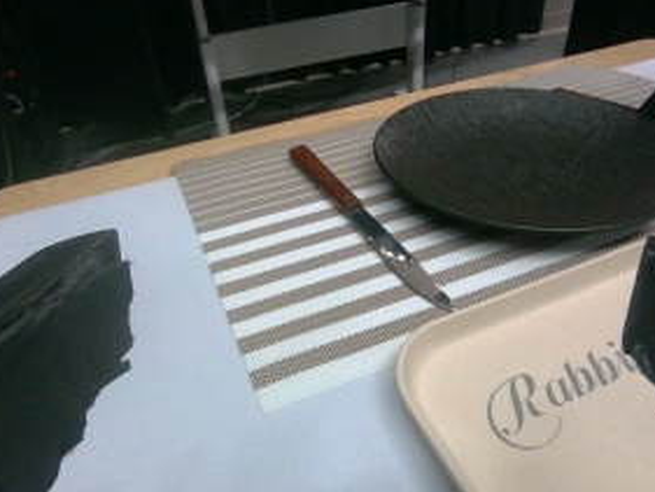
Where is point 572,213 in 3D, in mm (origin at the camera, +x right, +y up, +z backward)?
(149, 20, -306)

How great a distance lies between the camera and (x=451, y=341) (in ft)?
0.796

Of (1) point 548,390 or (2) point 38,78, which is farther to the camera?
(2) point 38,78

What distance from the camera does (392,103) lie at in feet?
1.767

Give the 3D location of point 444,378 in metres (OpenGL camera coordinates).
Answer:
(0.052, -0.060, -0.229)

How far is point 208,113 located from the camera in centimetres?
205.5

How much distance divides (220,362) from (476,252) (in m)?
0.158

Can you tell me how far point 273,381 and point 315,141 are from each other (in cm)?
25.1

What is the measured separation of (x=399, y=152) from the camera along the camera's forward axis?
0.365 meters

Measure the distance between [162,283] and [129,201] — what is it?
108 millimetres

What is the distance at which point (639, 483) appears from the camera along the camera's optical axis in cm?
18.6

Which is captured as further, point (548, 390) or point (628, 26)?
point (628, 26)

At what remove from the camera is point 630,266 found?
0.892 ft

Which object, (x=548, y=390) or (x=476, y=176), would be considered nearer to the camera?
(x=548, y=390)

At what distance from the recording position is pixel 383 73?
89.99 inches

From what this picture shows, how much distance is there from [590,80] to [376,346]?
16.12 inches

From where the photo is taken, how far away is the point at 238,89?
84.12 inches
